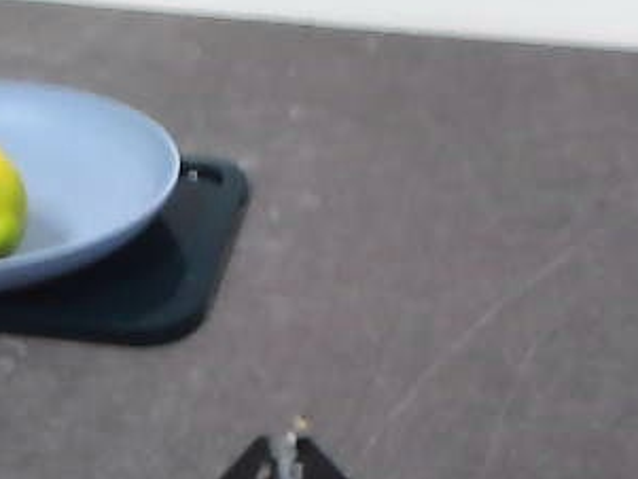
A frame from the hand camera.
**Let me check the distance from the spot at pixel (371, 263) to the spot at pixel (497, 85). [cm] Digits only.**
26.7

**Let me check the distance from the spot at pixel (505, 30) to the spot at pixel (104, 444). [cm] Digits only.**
54.4

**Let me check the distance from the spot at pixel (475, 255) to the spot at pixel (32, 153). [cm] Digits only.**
22.7

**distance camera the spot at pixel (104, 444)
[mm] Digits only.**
321

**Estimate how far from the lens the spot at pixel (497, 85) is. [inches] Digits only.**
26.0

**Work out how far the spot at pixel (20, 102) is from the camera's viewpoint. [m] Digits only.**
0.502

